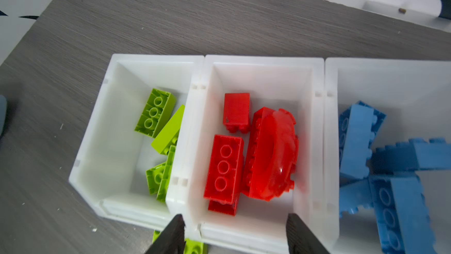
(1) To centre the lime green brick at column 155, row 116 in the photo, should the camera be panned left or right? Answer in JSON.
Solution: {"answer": "left"}
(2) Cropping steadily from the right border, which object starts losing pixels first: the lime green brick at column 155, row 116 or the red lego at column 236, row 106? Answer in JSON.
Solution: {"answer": "the red lego"}
